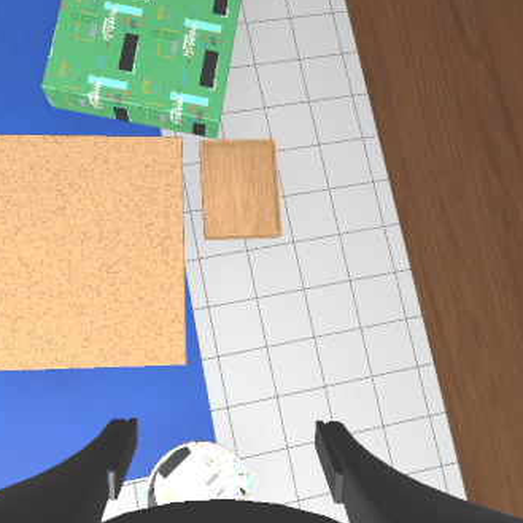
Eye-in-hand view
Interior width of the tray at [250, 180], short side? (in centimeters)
About 6 centimetres

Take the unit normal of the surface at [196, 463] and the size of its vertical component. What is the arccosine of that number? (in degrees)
About 0 degrees

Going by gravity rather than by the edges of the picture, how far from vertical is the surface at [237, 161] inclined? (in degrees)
About 90 degrees

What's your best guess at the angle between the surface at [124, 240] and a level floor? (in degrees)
About 0 degrees

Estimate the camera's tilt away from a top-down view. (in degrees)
About 15 degrees

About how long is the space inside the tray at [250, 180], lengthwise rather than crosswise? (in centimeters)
About 8 centimetres

